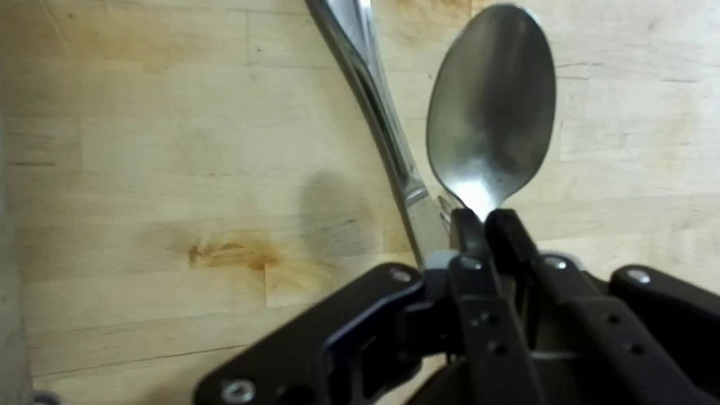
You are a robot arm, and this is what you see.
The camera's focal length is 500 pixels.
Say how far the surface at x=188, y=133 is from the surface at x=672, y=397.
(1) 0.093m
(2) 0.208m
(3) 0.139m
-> 2
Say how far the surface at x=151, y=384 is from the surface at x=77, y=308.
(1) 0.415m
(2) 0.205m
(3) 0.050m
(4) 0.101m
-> 3
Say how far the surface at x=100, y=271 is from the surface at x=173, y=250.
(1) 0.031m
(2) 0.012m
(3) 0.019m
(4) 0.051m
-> 1
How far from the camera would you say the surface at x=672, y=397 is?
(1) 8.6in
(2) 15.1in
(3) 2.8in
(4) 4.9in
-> 3
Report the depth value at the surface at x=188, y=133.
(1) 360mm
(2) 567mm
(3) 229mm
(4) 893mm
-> 3
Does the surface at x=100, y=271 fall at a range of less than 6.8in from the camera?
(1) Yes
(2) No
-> 2
